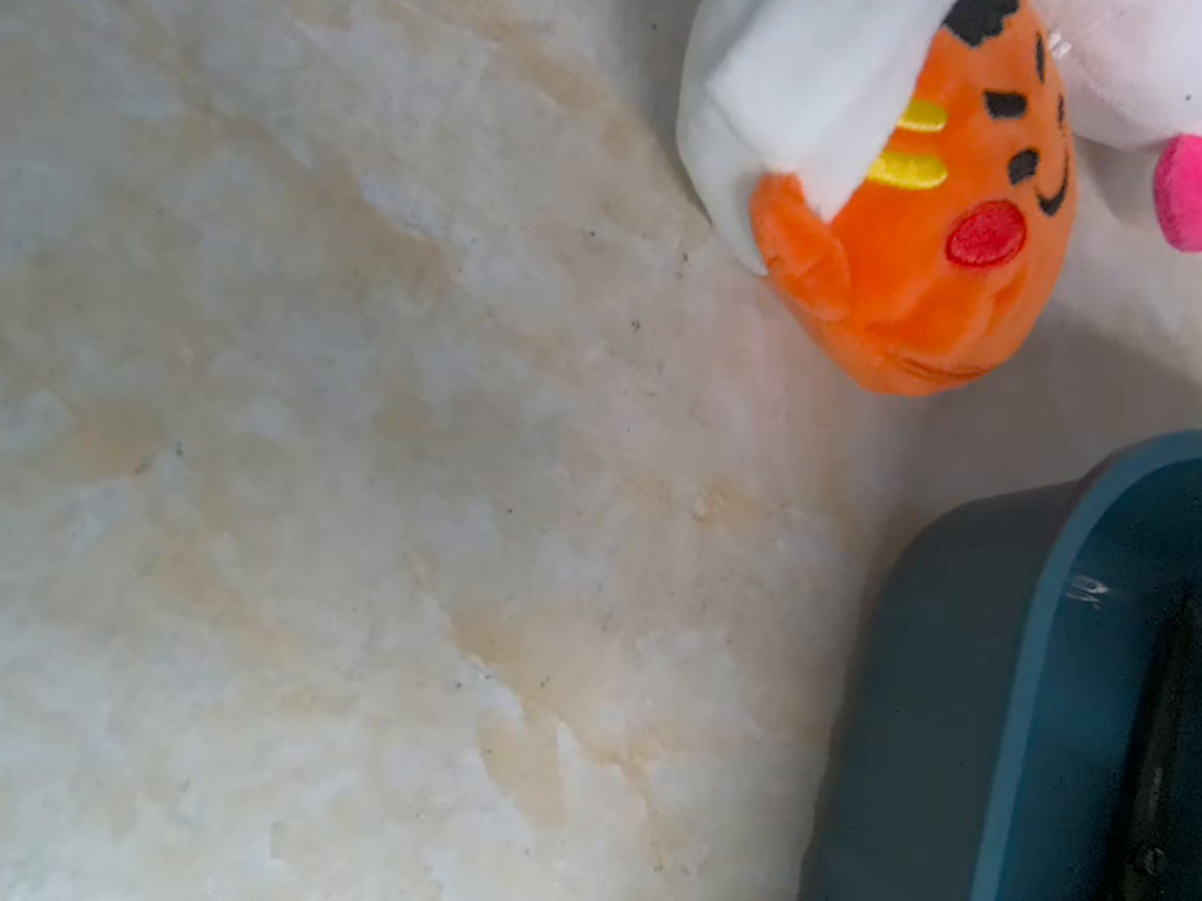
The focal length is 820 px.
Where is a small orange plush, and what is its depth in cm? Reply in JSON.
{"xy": [922, 283], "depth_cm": 15.5}
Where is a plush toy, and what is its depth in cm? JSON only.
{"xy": [873, 95], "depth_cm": 14.0}
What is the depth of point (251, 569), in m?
0.16
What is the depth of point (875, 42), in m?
0.14
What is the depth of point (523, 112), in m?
0.18
